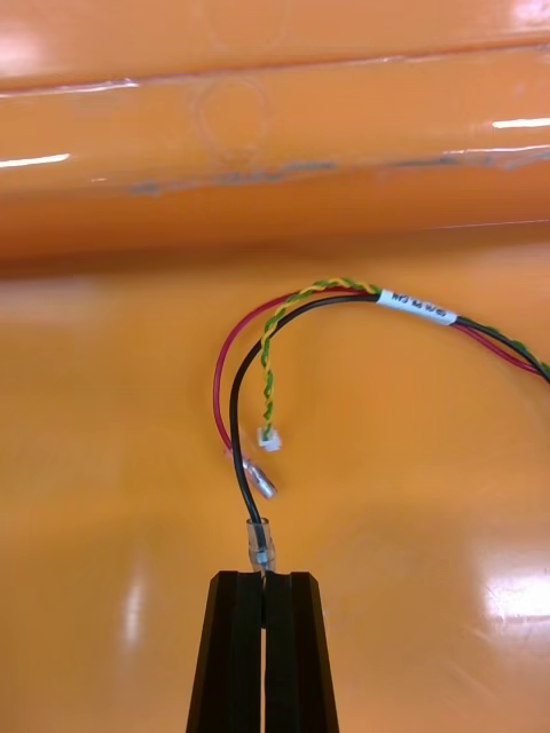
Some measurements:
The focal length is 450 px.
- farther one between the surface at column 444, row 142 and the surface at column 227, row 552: The surface at column 227, row 552.
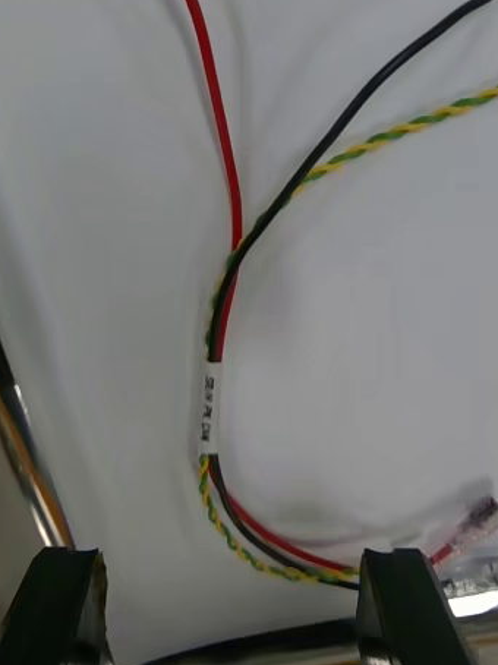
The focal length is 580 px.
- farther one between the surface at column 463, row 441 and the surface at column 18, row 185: The surface at column 463, row 441.
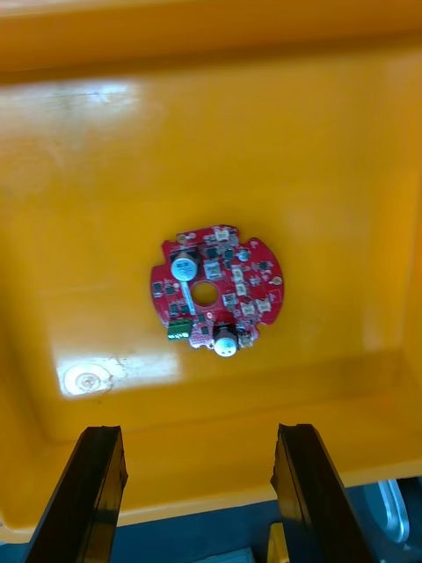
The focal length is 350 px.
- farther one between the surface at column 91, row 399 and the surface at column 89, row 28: The surface at column 91, row 399.
